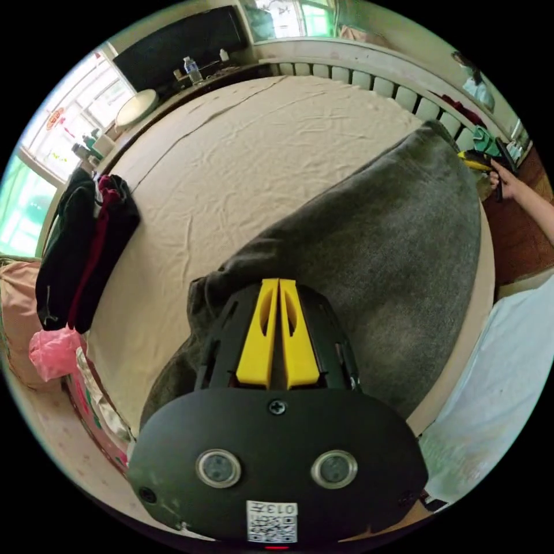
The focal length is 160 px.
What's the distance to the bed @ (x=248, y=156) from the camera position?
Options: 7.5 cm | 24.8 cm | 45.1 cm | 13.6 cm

24.8 cm

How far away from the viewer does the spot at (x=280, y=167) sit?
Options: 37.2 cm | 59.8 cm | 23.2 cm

23.2 cm

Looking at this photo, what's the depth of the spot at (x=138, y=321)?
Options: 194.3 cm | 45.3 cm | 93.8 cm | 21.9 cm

21.9 cm

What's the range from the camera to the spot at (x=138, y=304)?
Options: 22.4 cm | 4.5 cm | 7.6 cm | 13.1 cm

22.4 cm

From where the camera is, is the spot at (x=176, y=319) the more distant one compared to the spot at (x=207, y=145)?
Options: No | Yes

No

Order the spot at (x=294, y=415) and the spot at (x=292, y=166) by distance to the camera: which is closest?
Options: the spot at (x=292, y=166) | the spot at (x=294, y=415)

the spot at (x=294, y=415)

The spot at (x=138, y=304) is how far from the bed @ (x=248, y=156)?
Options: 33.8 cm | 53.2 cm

33.8 cm

